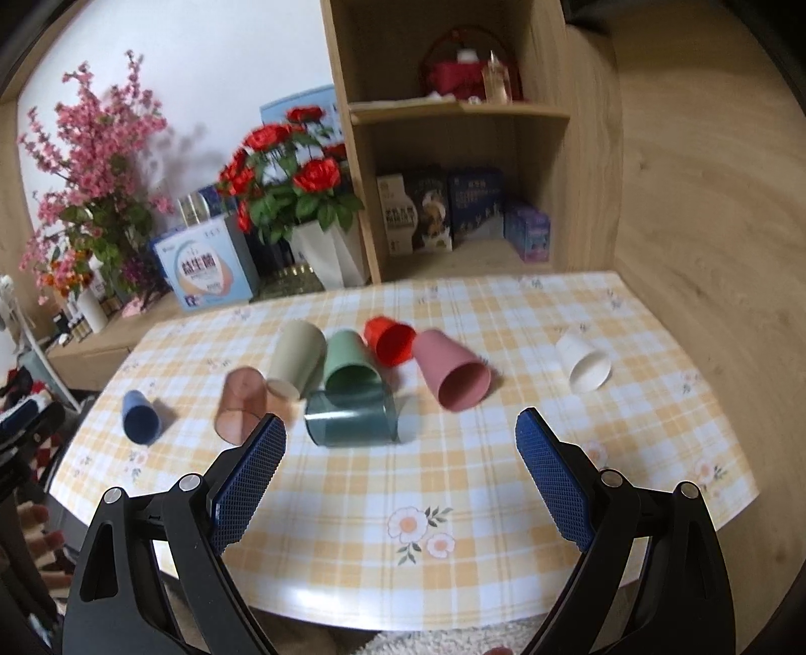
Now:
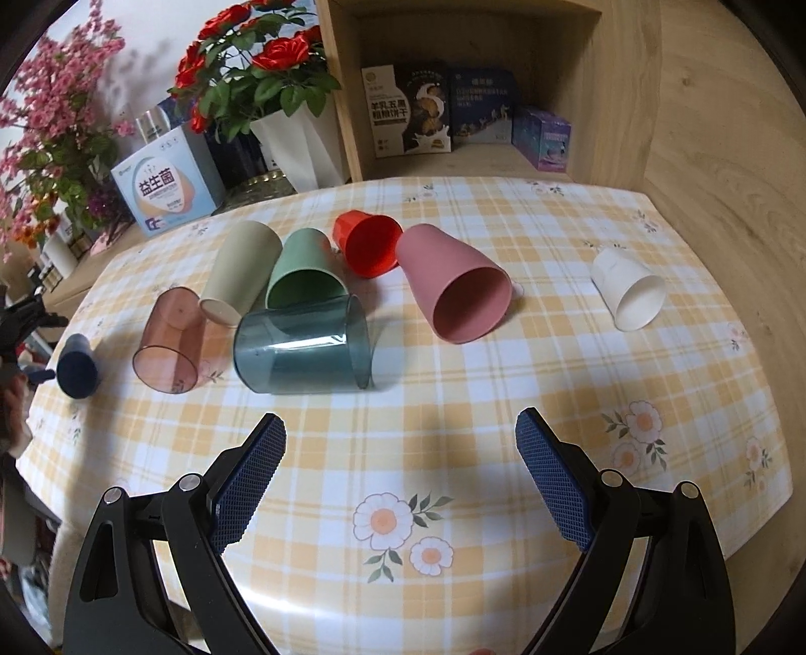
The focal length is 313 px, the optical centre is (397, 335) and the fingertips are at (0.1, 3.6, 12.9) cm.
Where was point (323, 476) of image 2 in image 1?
[366, 498]
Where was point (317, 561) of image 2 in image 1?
[362, 554]
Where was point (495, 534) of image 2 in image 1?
[482, 530]
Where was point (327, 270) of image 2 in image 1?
[367, 364]
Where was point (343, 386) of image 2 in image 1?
[378, 441]
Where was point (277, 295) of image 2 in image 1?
[333, 381]
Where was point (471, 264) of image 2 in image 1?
[464, 359]
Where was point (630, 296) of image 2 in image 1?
[581, 369]
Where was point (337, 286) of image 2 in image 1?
[373, 375]
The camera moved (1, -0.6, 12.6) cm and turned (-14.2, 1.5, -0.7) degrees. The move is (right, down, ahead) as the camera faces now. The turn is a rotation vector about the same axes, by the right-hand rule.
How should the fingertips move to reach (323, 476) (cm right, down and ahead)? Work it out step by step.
Match in image 1: (366, 498)
Lens distortion: too large to triangulate
Estimated depth: about 20.1 cm
Right of the camera: about -5.3 cm
Down from the camera: about 10.0 cm
From the fingertips = (right, down, depth) - fingertips = (-5.3, 10.0, 20.1) - (0.1, 3.6, 12.9) = (-5.4, 6.4, 7.2) cm
If I closed now, would that point be between the fingertips? no
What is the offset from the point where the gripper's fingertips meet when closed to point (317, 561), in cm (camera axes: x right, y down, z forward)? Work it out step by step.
Match in image 1: (362, 554)
Lens distortion: noticeable, but triangulation still works here
Without the rotation = (362, 554) rotated by (14.2, -1.5, 0.7) degrees = (357, 454)
Parallax in y = 454 - 561 = -107 px
Pixels from centre = 454 - 335 = 119 px
Depth = (focal length * move down - pixels from centre * move ahead) / parallax = (313 * (-0.6) - 119 * 12.6) / (-107) = (-187.8 - 1499.4) / (-107) = -1687.2 / (-107) = 15.8 cm
Right of the camera: about -5.2 cm
Down from the camera: about 14.6 cm
From the fingertips = (right, down, depth) - fingertips = (-5.2, 14.6, 15.8) - (0.1, 3.6, 12.9) = (-5.3, 11.0, 2.9) cm
If I closed now, would that point be between the fingertips? no
